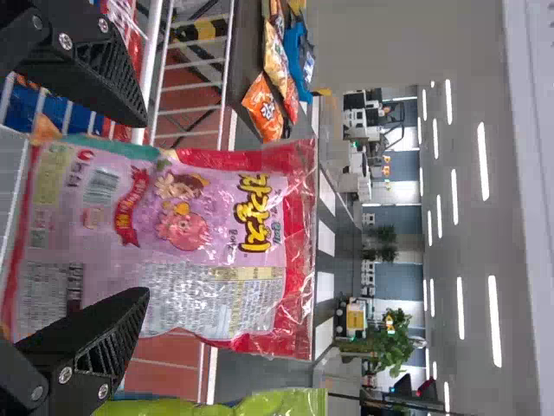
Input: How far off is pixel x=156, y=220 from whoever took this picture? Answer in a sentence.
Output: The range from the camera to pixel x=156, y=220 is 22.8 cm.
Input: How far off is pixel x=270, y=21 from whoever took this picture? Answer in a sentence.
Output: The range from the camera to pixel x=270, y=21 is 127.3 cm.
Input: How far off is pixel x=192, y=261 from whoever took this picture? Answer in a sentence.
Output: The range from the camera to pixel x=192, y=261 is 23.1 cm.
